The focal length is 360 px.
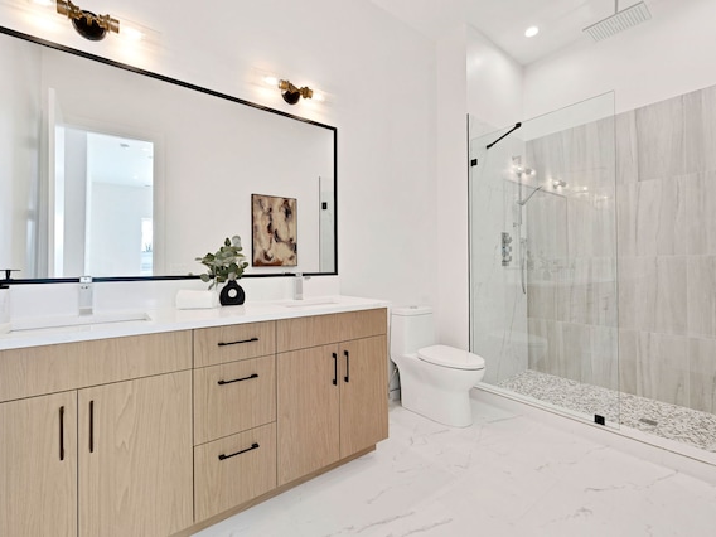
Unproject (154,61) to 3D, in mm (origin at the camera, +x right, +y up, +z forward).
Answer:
(-987, 1004, 1718)

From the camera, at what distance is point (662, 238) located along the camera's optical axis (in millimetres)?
2752

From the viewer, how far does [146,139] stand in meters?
1.71

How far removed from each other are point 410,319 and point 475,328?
0.69m

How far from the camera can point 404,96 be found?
2.85m

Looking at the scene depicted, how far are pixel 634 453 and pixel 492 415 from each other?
0.81m

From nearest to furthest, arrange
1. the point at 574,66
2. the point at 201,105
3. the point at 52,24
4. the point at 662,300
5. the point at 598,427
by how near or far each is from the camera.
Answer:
the point at 52,24
the point at 201,105
the point at 598,427
the point at 662,300
the point at 574,66

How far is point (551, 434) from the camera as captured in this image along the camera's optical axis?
7.57 feet

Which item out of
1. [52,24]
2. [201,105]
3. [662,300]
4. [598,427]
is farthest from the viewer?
[662,300]

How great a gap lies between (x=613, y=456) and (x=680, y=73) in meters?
2.71

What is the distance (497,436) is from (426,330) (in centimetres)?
82

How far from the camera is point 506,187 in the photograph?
120 inches

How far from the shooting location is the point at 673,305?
270 cm

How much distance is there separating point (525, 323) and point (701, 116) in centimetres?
190

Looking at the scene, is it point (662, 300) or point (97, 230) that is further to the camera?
point (662, 300)

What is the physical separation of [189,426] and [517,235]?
2.75 m

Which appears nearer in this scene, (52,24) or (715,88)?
(52,24)

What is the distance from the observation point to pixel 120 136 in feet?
5.37

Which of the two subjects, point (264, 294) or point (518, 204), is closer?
point (264, 294)

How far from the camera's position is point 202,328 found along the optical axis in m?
1.37

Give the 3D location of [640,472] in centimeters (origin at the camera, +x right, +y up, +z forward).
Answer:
(146, -105, 188)

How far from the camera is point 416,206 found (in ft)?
9.69

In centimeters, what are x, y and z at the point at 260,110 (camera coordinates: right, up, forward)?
(-57, 92, 208)
